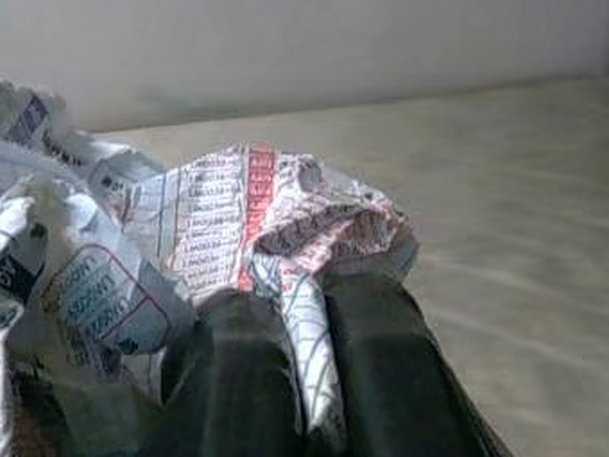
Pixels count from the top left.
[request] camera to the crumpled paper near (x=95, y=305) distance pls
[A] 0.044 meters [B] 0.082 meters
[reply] [B]
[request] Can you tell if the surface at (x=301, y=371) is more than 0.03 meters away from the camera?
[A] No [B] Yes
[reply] [B]
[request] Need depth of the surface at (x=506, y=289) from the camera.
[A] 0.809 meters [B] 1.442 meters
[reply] [A]
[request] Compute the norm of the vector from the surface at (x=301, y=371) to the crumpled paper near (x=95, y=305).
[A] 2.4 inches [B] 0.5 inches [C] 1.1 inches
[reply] [C]
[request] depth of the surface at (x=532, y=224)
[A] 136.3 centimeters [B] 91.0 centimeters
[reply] [B]
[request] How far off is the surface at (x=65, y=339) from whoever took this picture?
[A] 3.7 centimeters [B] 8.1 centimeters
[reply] [B]
